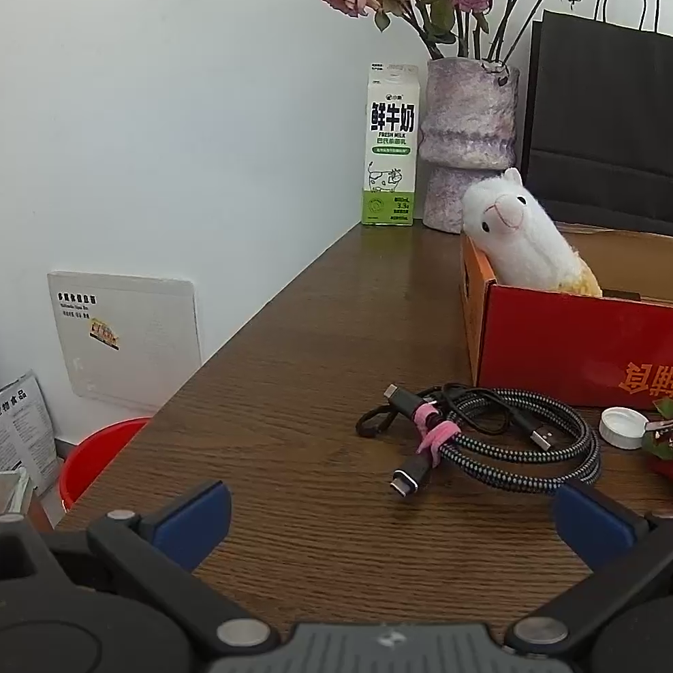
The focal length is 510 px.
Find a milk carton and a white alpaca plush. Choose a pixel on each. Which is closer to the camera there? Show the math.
Milk carton: at (392, 85), depth ≈ 62.1 cm
White alpaca plush: at (528, 251), depth ≈ 29.4 cm
Compare the depths: 29.4 < 62.1
Answer: white alpaca plush
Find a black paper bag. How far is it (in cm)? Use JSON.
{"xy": [619, 103], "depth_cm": 56.3}
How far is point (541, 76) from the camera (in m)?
0.57
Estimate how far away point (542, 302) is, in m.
0.26
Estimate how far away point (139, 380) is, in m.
1.05
